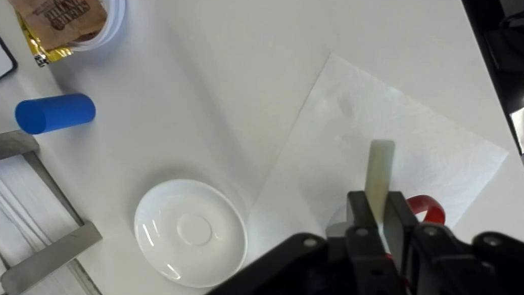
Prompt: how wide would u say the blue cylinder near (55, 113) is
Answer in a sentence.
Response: From the image, the width of the blue cylinder near (55, 113) is estimated at 2.9 centimeters.

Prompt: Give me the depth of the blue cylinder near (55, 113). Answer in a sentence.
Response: The range from the camera to the blue cylinder near (55, 113) is 32.4 centimeters.

